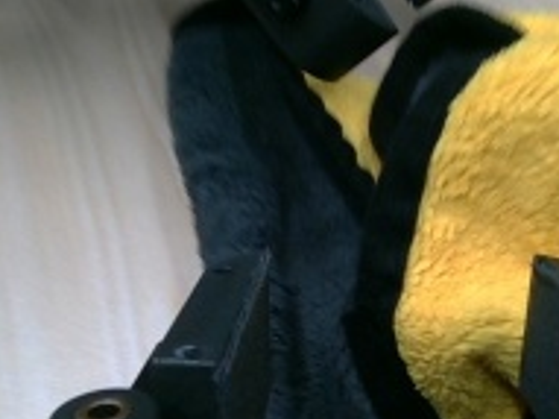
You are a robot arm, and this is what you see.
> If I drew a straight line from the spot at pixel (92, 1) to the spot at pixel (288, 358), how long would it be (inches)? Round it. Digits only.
7
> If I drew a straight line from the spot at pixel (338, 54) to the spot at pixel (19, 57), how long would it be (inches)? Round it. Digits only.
5
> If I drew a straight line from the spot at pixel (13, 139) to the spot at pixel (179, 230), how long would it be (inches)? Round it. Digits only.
3
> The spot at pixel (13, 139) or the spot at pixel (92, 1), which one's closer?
spot at pixel (13, 139)
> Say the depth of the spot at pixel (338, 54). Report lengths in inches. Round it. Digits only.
6
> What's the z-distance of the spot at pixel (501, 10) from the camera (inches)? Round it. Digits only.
9
